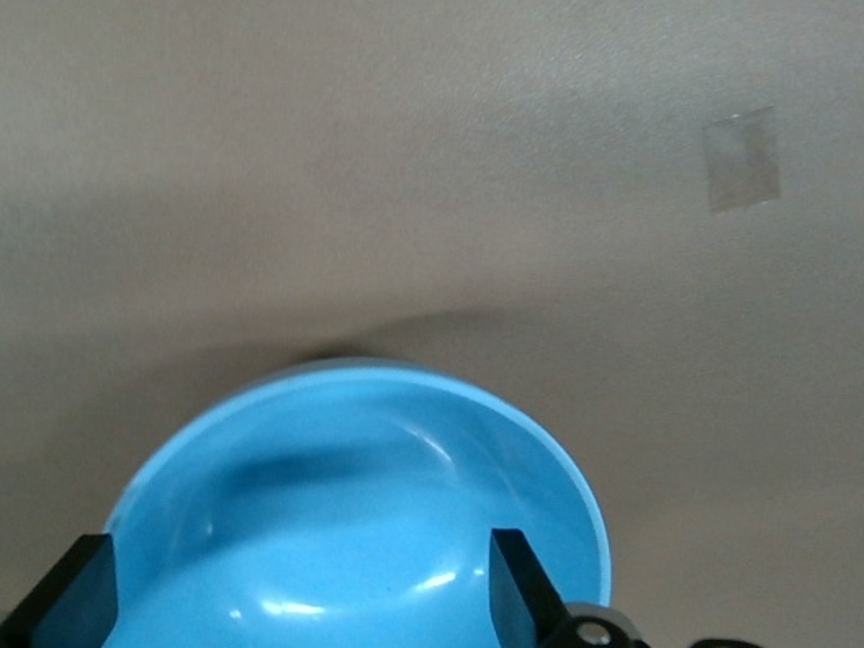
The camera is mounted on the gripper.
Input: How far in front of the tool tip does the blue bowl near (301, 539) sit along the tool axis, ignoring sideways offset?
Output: 36 millimeters
